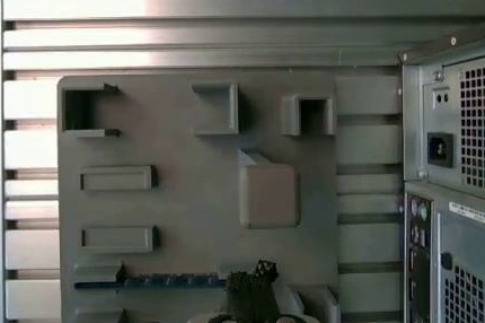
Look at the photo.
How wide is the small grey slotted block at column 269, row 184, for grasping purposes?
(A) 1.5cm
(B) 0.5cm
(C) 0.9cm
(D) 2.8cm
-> D
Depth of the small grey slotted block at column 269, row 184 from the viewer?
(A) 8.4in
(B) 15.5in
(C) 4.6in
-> A
